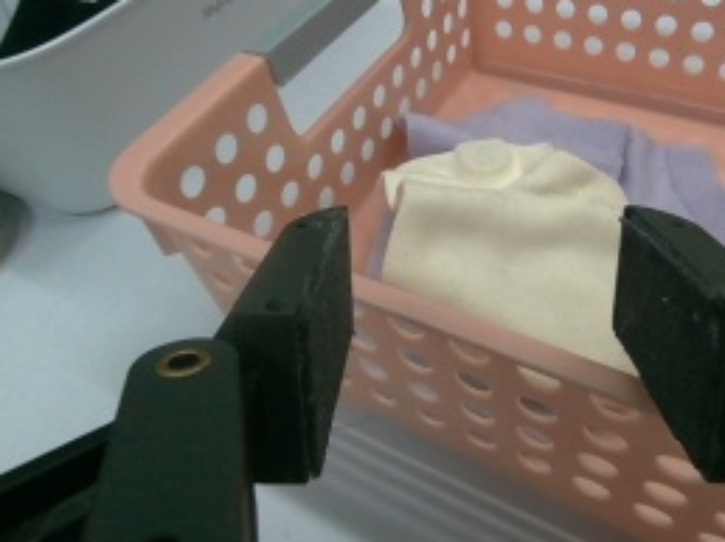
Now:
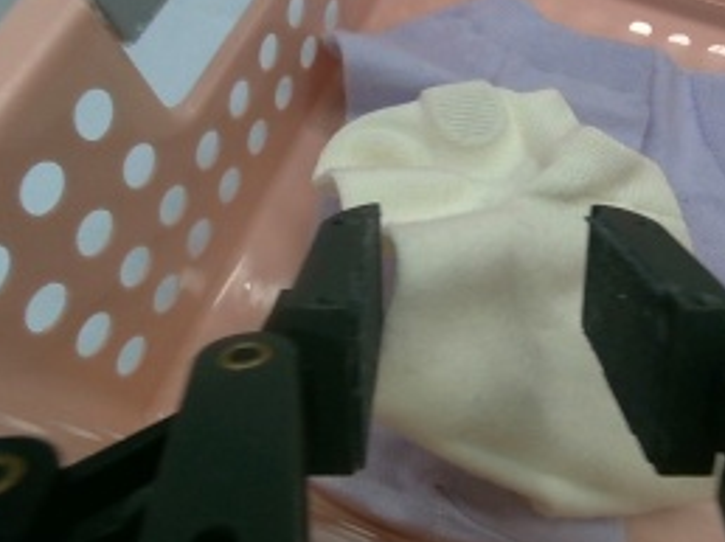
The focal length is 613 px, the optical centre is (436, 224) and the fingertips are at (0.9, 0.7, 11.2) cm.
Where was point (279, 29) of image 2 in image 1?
[367, 105]
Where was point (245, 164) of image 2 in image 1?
[337, 188]
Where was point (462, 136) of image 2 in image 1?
[479, 166]
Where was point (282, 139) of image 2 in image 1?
[364, 182]
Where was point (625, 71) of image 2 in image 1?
[606, 138]
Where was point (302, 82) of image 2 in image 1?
[380, 147]
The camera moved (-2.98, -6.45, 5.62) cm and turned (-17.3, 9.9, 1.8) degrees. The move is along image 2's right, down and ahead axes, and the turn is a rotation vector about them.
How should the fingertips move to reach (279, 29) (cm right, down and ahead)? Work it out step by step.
Same point in image 1: (367, 105)
Lens distortion: small
With the camera's turn undone = (367, 105) rotated by (17.3, -9.9, -1.8) degrees = (233, -111)
Shift in y = -111 - 29 = -140 px
Pixels from centre = -111 - 224 = -335 px
Depth = (focal length · move down - pixels from centre · move ahead) / shift = (613 · (-6.45) - (-335) · 5.62) / (-140) = (-3953.85 - (-1882.7)) / (-140) = -2071.15 / (-140) = 14.8 cm
Right of the camera = (x - centre x) · depth / focal length = (279 - 436) · 14.8 / 613 = -3.8 cm
Down from the camera = (y - centre y) · depth / focal length = (29 - 224) · 14.8 / 613 = -4.7 cm
Offset = (right, down, depth) - fingertips = (-3.8, -4.7, 14.8) - (0.9, 0.7, 11.2) = (-4.7, -5.4, 3.6) cm
Between the fingers? no
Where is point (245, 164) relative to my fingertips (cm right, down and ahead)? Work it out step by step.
Same point in image 1: (337, 188)
Lens distortion: small
With the camera's turn undone = (337, 188) rotated by (17.3, -9.9, -1.8) degrees = (208, -9)
Shift in y = -9 - 164 = -173 px
Pixels from centre = -9 - 224 = -233 px
Depth = (focal length · move down - pixels from centre · move ahead) / shift = (613 · (-6.45) - (-233) · 5.62) / (-173) = (-3953.85 - (-1309.46)) / (-173) = -2644.39 / (-173) = 15.3 cm
Right of the camera = (x - centre x) · depth / focal length = (245 - 436) · 15.3 / 613 = -4.8 cm
Down from the camera = (y - centre y) · depth / focal length = (164 - 224) · 15.3 / 613 = -1.5 cm
Offset = (right, down, depth) - fingertips = (-4.8, -1.5, 15.3) - (0.9, 0.7, 11.2) = (-5.7, -2.2, 4.1) cm
Between the fingers? no
